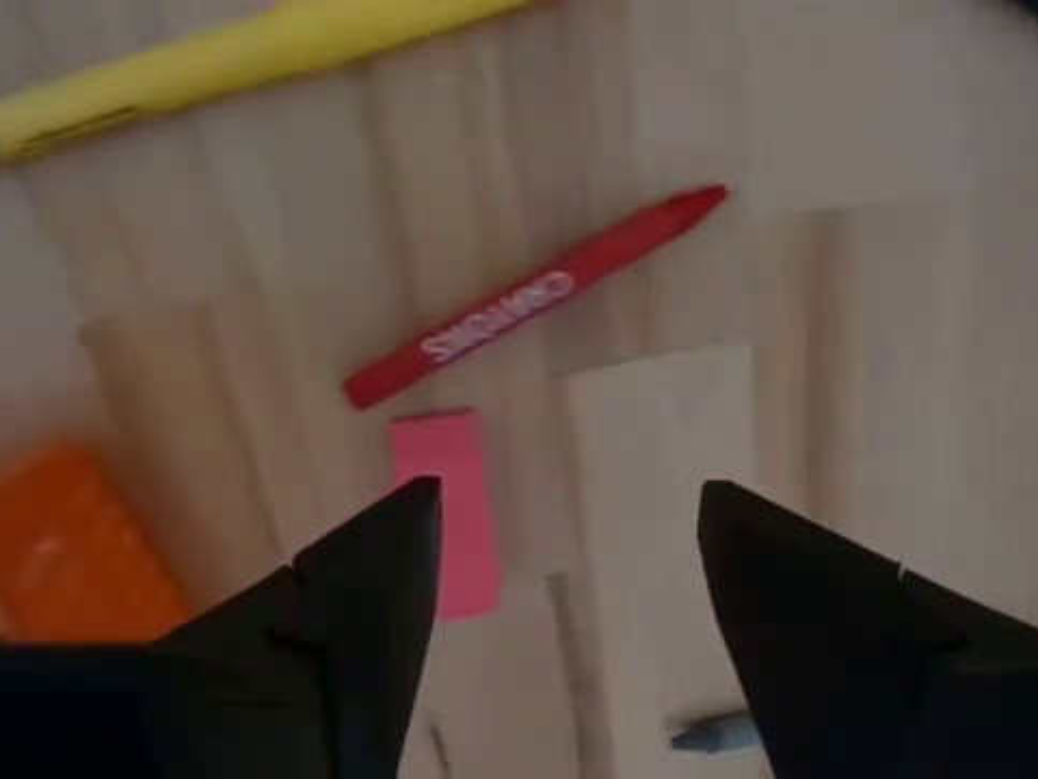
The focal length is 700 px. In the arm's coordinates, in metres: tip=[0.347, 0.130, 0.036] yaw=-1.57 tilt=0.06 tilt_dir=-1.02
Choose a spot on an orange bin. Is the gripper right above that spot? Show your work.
Orange bin: at (20, 542)
Spot straight below the gripper: (555, 412)
Error right in the image ~ -0.099 m
Error up in the image ~ -0.010 m
Image right, in the arm's axes = (cos(yaw), sin(yaw)) = (cos(-1.57), sin(-1.57)) = (0.001, -1.000)
Image up, in the arm's axes = (-sin(yaw), cos(yaw)) = (1.000, 0.001)
Move = error right * image right + error up * image up = -0.099 * (0.001, -1.000) + (-0.010) * (1.000, 0.001) = (-0.010, 0.099) m
Goal = tip + move = (0.347, 0.130) + (-0.010, 0.099) = (0.337, 0.229) m
Distance to move = sqrt((-0.010)**2 + 0.099**2) = 0.100 m
Lined up (within 0.02 m)? 0.100 >= 0.02, so no
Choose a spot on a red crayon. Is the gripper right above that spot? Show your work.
Red crayon: at (528, 304)
Spot straight below the gripper: (555, 412)
Error right in the image ~ -0.006 m
Error up in the image ~ 0.026 m
Image right, in the arm's axes = (cos(yaw), sin(yaw)) = (cos(-1.57), sin(-1.57)) = (0.001, -1.000)
Image up, in the arm's axes = (-sin(yaw), cos(yaw)) = (1.000, 0.001)
Move = error right * image right + error up * image up = -0.006 * (0.001, -1.000) + 0.026 * (1.000, 0.001) = (0.026, 0.006) m
Goal = tip + move = (0.347, 0.130) + (0.026, 0.006) = (0.373, 0.136) m
Distance to move = sqrt(0.026**2 + 0.006**2) = 0.027 m
Lined up (within 0.02 m)? 0.027 >= 0.02, so no
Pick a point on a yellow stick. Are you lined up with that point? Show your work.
Yellow stick: at (171, 76)
Spot straight below the gripper: (555, 412)
Error right in the image ~ -0.067 m
Error up in the image ~ 0.068 m
Image right, in the arm's axes = (cos(yaw), sin(yaw)) = (cos(-1.57), sin(-1.57)) = (0.001, -1.000)
Image up, in the arm's axes = (-sin(yaw), cos(yaw)) = (1.000, 0.001)
Move = error right * image right + error up * image up = -0.067 * (0.001, -1.000) + 0.068 * (1.000, 0.001) = (0.068, 0.067) m
Goal = tip + move = (0.347, 0.130) + (0.068, 0.067) = (0.415, 0.197) m
Distance to move = sqrt(0.068**2 + 0.067**2) = 0.095 m
Lined up (within 0.02 m)? 0.095 >= 0.02, so no
